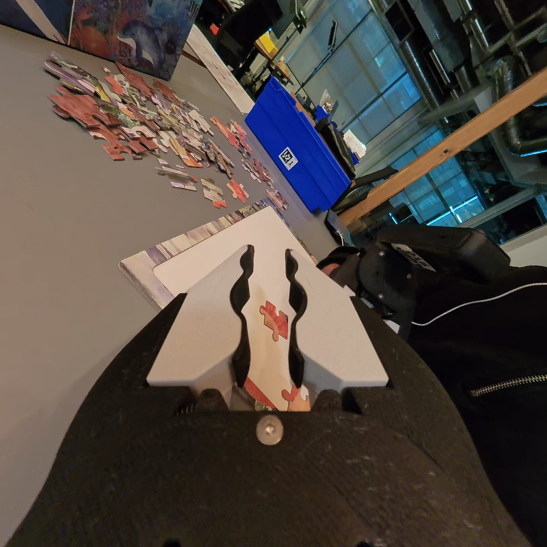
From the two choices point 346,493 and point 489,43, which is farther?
point 489,43

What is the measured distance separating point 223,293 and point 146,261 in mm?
97

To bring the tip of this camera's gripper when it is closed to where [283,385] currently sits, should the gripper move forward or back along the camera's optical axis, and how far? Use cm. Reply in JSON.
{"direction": "forward", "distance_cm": 4.9}

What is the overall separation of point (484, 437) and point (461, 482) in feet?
0.868

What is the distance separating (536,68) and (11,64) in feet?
14.828

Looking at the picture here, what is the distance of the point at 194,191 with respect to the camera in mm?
248

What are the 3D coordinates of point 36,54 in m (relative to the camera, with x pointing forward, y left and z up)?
(0.180, 0.186, 0.172)

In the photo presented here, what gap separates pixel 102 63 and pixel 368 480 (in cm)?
37.7

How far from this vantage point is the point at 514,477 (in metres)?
0.188

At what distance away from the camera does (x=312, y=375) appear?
0.232ft

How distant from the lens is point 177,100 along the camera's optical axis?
0.327 m

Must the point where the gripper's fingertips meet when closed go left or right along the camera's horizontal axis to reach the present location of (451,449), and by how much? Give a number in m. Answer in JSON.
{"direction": "right", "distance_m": 0.039}

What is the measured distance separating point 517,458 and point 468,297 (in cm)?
18.7

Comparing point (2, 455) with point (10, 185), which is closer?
point (2, 455)

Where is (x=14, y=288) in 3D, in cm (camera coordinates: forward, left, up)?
(10.5, 11.8, -0.7)

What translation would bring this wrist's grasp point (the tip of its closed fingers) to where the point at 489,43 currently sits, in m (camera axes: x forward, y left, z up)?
(2.807, -2.783, 2.953)

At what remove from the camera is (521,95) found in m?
2.002

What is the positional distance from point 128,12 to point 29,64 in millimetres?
128

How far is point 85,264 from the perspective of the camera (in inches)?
5.20

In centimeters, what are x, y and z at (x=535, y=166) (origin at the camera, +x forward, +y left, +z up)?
(309.7, -353.5, 144.7)

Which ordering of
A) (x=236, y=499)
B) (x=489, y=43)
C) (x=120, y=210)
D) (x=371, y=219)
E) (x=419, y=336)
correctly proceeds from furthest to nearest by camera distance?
(x=371, y=219), (x=489, y=43), (x=419, y=336), (x=120, y=210), (x=236, y=499)

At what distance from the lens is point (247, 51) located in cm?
204.2

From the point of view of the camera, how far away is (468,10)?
2841 mm

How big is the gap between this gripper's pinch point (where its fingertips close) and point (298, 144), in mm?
453

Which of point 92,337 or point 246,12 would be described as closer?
point 92,337

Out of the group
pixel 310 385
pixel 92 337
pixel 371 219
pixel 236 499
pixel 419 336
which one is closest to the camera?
pixel 236 499

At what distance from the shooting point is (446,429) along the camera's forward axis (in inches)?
2.12
